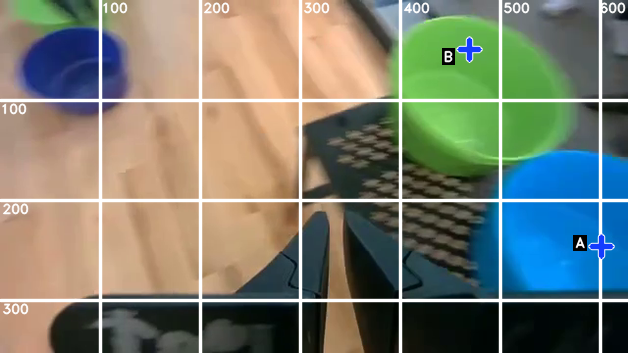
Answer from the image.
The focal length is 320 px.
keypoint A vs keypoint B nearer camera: keypoint A
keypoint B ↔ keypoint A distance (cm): 16.4
